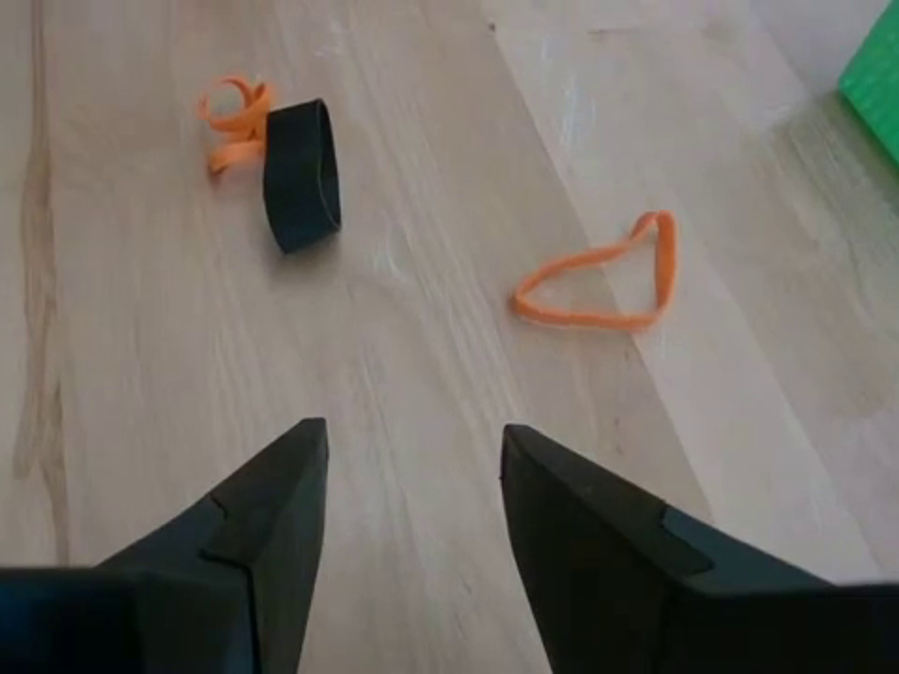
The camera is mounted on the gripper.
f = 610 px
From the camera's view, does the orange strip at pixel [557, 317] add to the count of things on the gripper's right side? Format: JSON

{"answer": "yes"}

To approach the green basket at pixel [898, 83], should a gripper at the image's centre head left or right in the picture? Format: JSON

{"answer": "right"}

